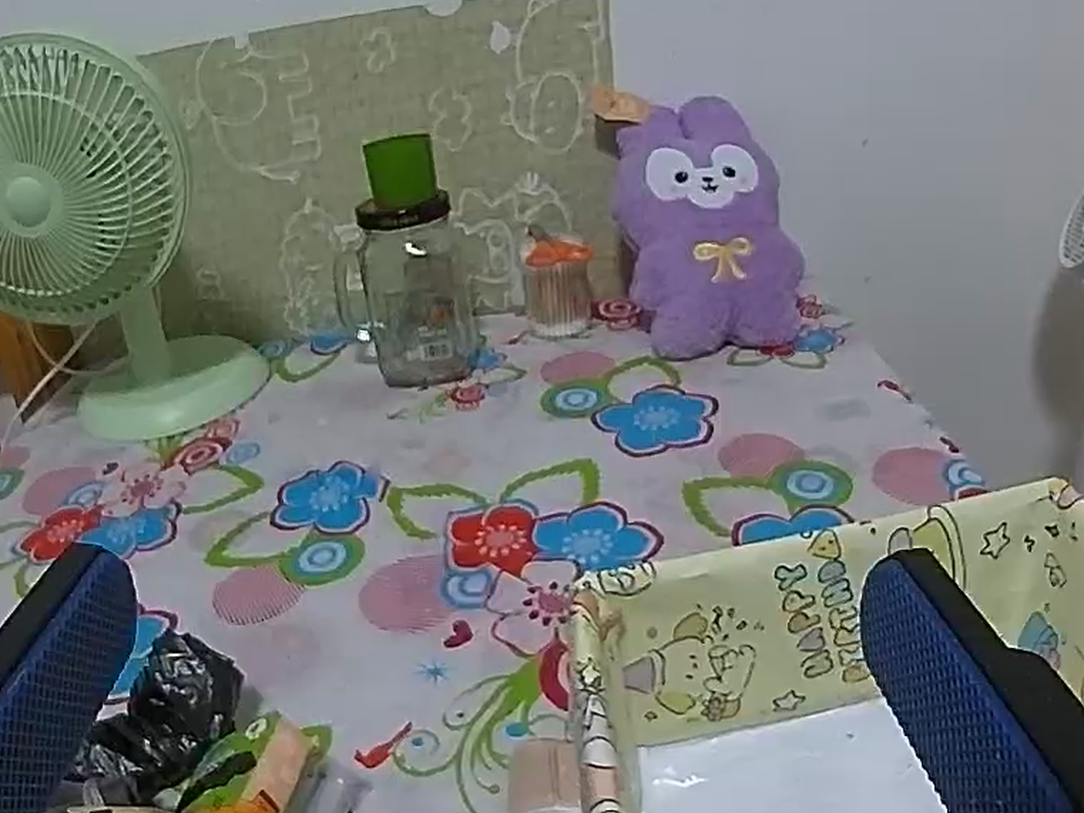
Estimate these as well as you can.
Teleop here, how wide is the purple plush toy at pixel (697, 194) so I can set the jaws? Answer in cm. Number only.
12.0
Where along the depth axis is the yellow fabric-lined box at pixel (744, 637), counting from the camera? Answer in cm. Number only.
28.6
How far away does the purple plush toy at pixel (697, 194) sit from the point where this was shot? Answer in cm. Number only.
66.2
